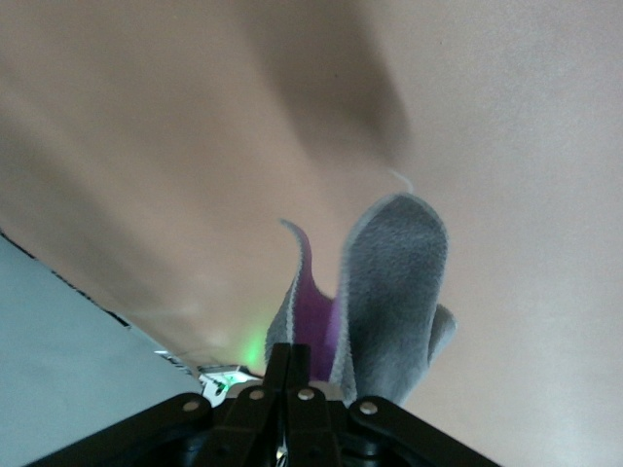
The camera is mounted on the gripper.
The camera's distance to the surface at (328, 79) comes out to 33.3cm.
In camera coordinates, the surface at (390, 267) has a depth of 19.9cm.
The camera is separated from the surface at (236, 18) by 31.3cm.
